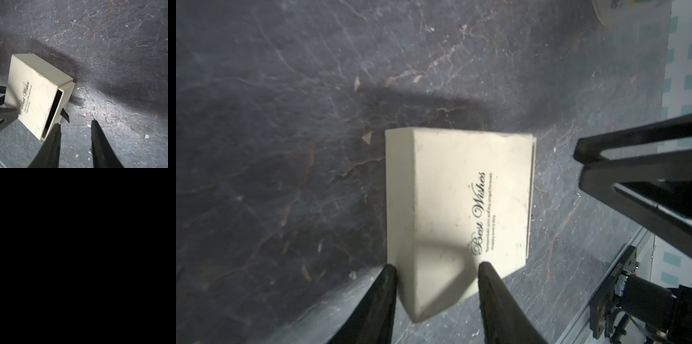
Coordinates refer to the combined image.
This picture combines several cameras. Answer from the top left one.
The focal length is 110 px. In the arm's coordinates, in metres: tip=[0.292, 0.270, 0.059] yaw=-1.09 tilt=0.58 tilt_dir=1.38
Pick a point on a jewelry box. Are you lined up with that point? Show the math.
Jewelry box: pixel (32, 94)
Spot straight below the gripper: (92, 109)
Error right in the picture ≈ -0.064 m
Error up in the picture ≈ 0.020 m
Picture right, in the arm's axes = (cos(yaw), sin(yaw)) = (cos(-1.09), sin(-1.09)) = (0.462, -0.887)
Picture up, in the arm's axes = (-sin(yaw), cos(yaw)) = (0.887, 0.462)
Move = error right × picture right + error up × picture up = -0.064 × (0.462, -0.887) + 0.020 × (0.887, 0.462) = (-0.012, 0.066) m
Target = tip + move = (0.292, 0.270) + (-0.012, 0.066) = (0.280, 0.336) m
Length of the move = √((-0.012)² + 0.066²) = 0.067 m
Lined up (within 0.02 m)? 0.067 ≥ 0.02, so no
